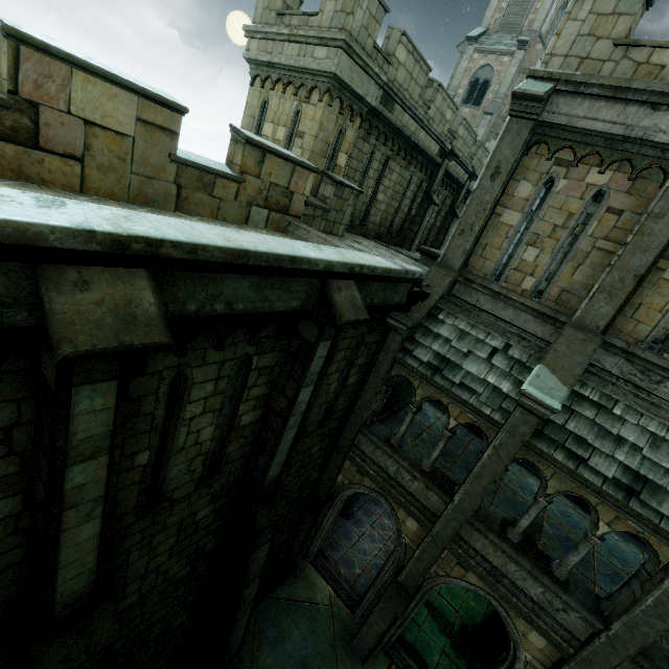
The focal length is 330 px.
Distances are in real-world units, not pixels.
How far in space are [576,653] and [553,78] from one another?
11.3 metres

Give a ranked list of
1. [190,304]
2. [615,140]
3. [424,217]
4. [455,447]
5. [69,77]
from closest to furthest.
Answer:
[190,304] < [69,77] < [615,140] < [455,447] < [424,217]

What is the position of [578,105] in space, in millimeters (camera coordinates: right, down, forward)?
(4826, -4536, 6613)

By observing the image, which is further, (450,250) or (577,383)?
(450,250)

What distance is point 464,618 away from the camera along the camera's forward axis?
11.8 metres

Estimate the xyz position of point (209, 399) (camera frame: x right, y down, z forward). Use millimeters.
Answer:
(-1791, 937, 4797)

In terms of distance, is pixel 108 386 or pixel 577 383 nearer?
pixel 108 386

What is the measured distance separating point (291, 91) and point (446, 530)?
12611mm

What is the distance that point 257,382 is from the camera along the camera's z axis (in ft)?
17.8

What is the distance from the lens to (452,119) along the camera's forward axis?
13.8 meters

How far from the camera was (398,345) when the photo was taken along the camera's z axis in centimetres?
809

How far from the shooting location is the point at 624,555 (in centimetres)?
971

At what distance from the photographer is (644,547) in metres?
10.3

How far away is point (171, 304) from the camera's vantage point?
3.31m

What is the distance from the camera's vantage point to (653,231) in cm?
614

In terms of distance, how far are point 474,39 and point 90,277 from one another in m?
35.8

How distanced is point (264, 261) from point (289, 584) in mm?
11129

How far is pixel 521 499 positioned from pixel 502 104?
95.9ft

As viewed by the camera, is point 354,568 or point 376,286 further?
point 354,568

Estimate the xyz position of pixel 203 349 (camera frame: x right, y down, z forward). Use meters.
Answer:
(-1.65, 0.19, 4.22)

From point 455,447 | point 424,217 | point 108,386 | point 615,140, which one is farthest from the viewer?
point 424,217

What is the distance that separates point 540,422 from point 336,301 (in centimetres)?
511

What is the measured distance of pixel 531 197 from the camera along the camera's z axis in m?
7.43
